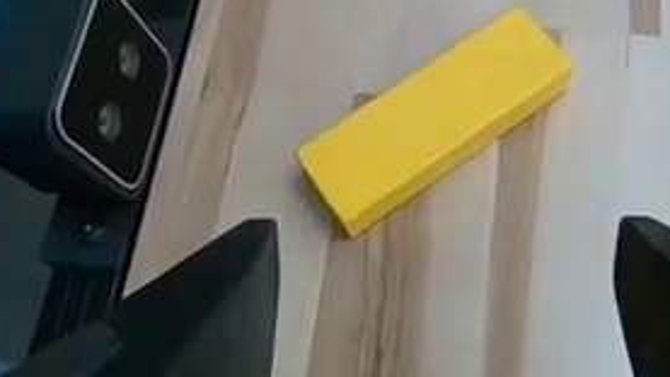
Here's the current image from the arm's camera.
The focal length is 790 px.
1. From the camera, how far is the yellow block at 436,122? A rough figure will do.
21 centimeters.
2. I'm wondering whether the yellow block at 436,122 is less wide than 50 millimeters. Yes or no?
Yes.
